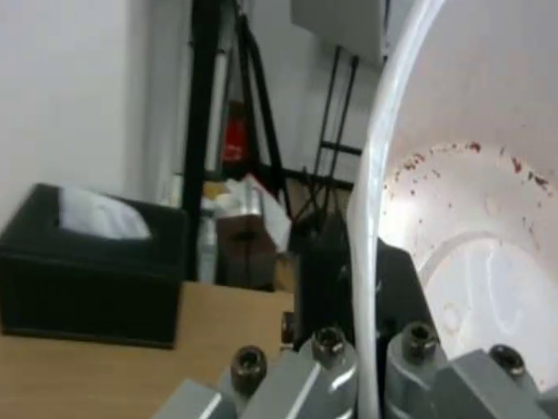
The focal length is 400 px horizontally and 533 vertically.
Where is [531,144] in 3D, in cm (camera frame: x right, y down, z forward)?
(13.9, -2.7, 20.9)

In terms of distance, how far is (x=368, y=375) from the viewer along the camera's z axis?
10.3 cm

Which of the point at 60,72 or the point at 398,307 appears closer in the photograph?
the point at 398,307

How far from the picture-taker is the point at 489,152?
0.699ft

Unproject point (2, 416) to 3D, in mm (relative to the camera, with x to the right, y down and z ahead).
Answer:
(-285, 161, 422)

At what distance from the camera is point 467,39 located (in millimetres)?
179

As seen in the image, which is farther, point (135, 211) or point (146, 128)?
point (146, 128)

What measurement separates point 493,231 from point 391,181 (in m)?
0.06

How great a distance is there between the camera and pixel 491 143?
212 millimetres

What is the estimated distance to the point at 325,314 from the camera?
115mm

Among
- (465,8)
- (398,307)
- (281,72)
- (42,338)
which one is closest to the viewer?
(398,307)

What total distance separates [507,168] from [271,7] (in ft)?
8.86

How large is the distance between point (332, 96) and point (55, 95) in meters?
2.46

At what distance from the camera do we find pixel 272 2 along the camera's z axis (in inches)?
106.66

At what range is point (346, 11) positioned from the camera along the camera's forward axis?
1582mm

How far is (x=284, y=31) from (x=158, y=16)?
7.248 ft

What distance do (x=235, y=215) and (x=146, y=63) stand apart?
50.0cm

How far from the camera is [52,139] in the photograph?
1.777 ft

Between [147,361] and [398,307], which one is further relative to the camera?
[147,361]

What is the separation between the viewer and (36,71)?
51.5cm

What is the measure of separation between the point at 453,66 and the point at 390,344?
126 millimetres

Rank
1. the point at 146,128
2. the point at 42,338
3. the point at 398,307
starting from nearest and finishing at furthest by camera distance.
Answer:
the point at 398,307
the point at 42,338
the point at 146,128

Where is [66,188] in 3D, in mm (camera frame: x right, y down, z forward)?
(-273, -19, 536)
